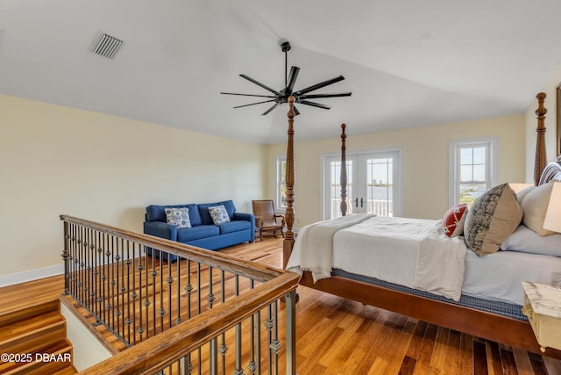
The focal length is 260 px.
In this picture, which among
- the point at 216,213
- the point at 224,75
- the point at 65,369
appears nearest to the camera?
the point at 65,369

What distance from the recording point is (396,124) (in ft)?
16.0

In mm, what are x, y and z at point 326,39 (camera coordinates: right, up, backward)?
(534, 1720, -2971)

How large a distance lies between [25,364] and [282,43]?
4396mm

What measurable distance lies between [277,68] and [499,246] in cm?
351

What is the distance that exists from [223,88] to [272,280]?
3863 millimetres

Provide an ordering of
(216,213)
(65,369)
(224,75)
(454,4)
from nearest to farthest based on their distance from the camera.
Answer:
1. (454,4)
2. (65,369)
3. (224,75)
4. (216,213)

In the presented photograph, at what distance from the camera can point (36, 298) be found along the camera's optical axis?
9.59 feet

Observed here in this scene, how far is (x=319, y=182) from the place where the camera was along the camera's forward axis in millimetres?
6105

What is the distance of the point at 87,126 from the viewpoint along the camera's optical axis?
3895 millimetres

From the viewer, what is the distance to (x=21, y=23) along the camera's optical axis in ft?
8.38

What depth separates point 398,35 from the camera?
2.59 metres

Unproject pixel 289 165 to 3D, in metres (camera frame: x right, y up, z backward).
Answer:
(0.10, 0.24, -2.76)

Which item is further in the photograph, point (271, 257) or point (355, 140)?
point (355, 140)

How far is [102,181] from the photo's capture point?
4.04m

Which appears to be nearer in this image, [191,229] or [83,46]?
[83,46]

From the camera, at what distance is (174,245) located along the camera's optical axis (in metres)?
1.57

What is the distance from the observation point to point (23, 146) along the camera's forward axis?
3.34 m

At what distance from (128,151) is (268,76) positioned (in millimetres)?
2672

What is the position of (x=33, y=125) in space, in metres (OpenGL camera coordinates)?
(-3.31, 0.84, -3.43)

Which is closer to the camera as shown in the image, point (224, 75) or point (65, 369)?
point (65, 369)

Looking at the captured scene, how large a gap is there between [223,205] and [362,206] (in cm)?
300

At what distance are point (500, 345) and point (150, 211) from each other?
4.72 meters
